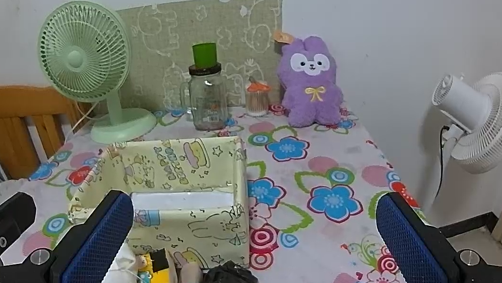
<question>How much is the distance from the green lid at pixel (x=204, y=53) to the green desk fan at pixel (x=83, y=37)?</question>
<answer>10.0 inches</answer>
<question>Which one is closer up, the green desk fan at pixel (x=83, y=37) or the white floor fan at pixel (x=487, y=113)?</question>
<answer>the green desk fan</answer>
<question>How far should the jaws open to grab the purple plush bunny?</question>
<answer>4.7 inches</answer>
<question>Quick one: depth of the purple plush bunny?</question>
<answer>24.6 inches</answer>
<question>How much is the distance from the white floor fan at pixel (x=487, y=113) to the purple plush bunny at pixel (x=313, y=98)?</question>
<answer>18.9 inches</answer>
